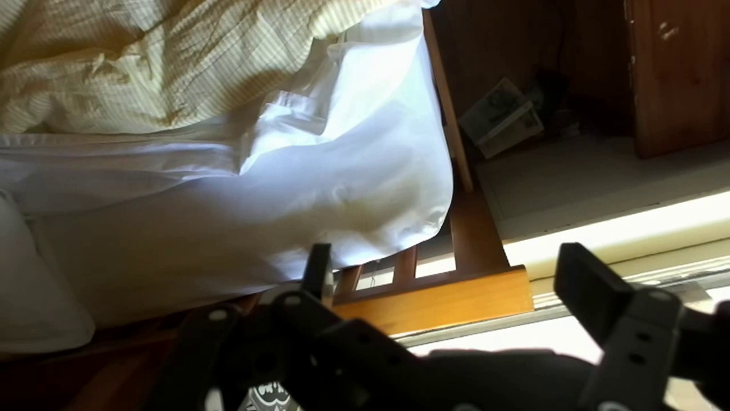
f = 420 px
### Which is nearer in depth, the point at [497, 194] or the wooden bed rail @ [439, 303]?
the wooden bed rail @ [439, 303]

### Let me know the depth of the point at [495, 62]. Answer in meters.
1.309 meters, roughly.

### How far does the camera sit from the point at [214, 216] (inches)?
It's 27.2 inches away.

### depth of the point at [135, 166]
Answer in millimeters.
The point at [135, 166] sits about 657 millimeters away.

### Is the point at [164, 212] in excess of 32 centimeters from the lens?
Yes

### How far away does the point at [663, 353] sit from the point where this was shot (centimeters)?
I'd say 8.7 centimeters.

